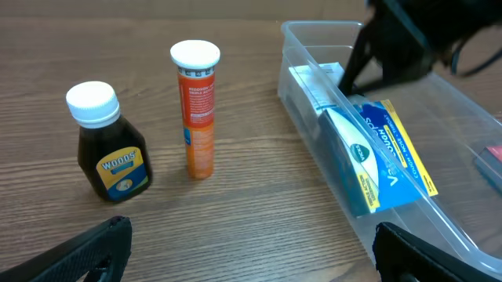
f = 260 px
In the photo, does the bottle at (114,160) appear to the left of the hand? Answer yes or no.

Yes.

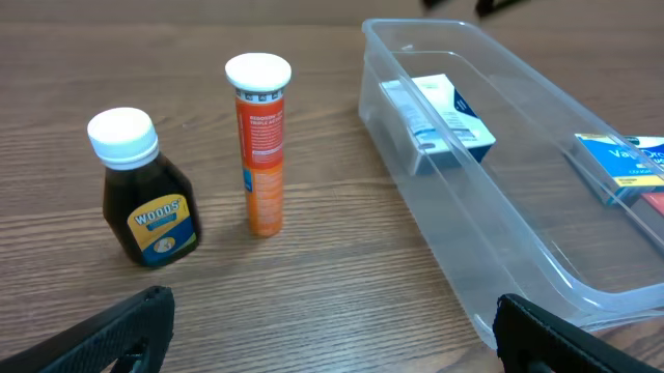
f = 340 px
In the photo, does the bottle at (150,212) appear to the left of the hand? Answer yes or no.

Yes.

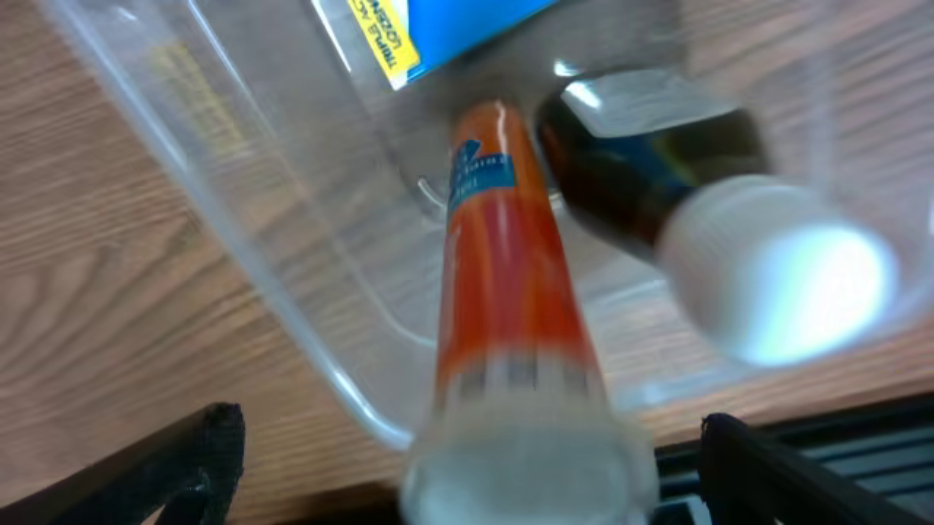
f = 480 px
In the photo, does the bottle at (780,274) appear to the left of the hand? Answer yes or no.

No.

